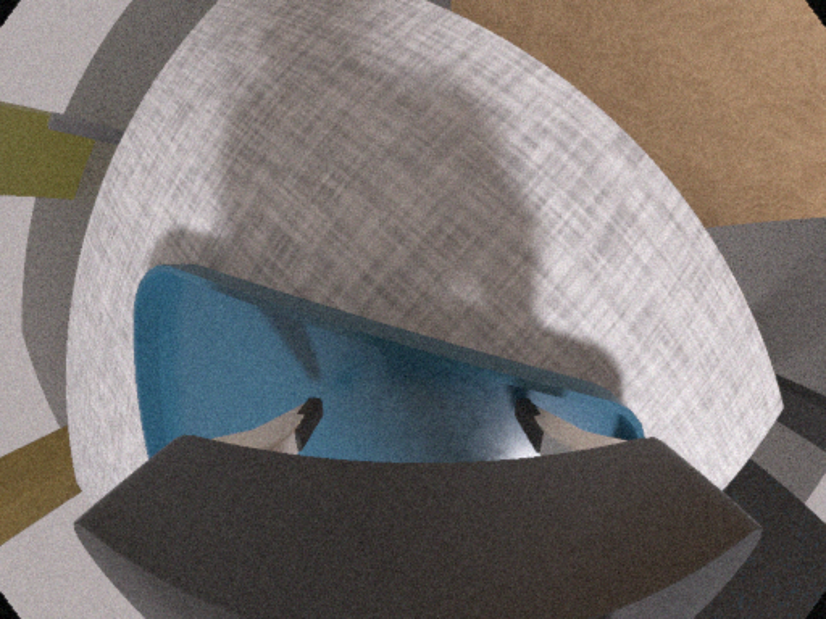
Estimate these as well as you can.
the tray near <363, 389> less than 0.068 meters from the end effector fingertips
a. No
b. Yes
b.
the spot at pixel <500, 237> less than 0.1 meters from the end effector fingertips
a. No
b. Yes
b.
the spot at pixel <346, 73> less than 0.4 meters from the end effector fingertips
a. Yes
b. No
a.
the spot at pixel <475, 342> less than 0.02 meters from the end effector fingertips
a. No
b. Yes
a.
